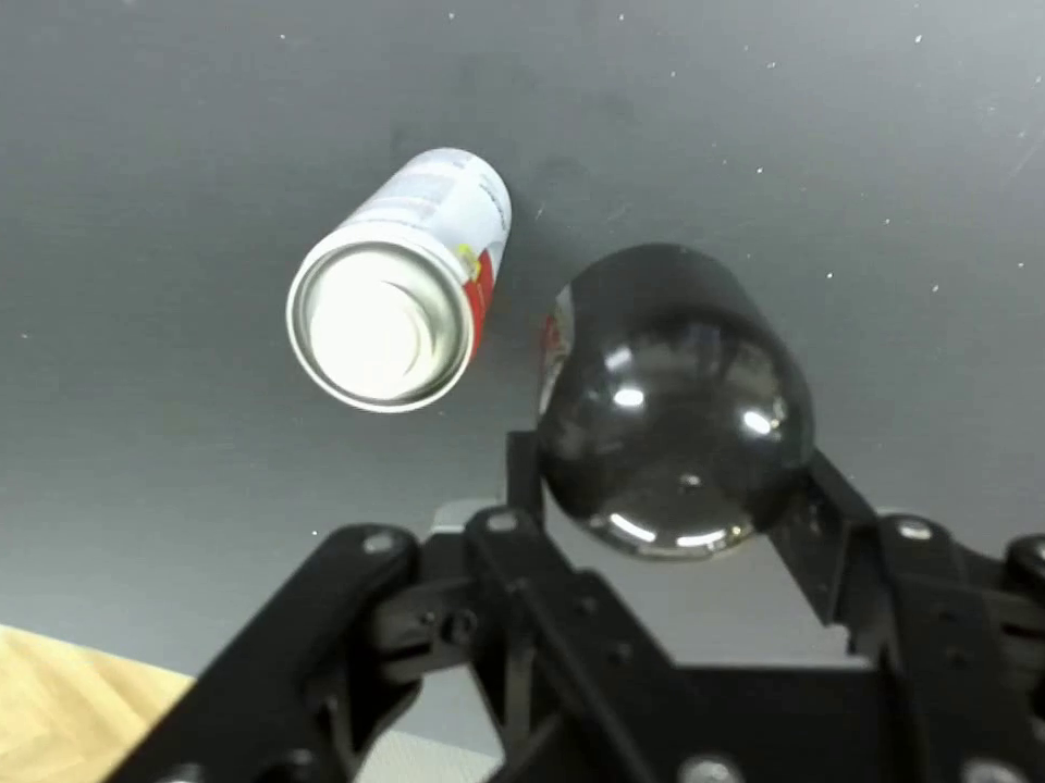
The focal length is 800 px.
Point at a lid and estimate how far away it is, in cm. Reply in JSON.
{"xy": [675, 404], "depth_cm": 13.6}
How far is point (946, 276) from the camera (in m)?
0.344
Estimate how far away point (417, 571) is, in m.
0.118
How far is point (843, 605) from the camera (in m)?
0.134
